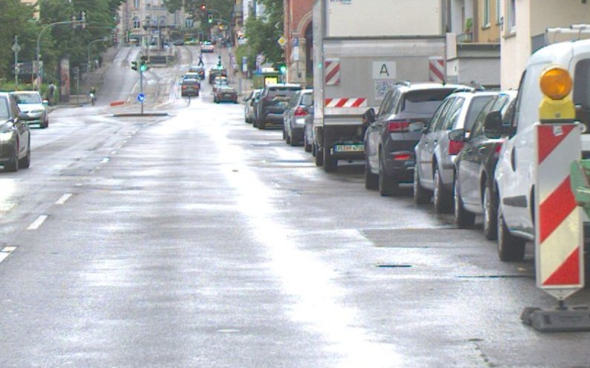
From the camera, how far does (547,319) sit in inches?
629

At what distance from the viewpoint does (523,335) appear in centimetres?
1496

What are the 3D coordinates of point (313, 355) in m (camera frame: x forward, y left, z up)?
(13.60, -0.10, -0.91)

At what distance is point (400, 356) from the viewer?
13640 mm

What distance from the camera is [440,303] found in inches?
669

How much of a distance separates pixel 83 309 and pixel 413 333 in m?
2.62

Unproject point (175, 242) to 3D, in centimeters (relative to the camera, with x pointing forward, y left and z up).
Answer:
(2365, 112, -55)

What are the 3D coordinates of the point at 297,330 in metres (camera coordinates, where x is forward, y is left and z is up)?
(15.15, -0.01, -0.87)

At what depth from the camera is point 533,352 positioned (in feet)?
46.1

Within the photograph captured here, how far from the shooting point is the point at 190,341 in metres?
14.3

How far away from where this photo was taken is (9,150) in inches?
1788

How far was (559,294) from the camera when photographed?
1595 cm

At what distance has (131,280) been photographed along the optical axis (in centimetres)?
1916

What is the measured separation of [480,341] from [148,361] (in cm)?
193
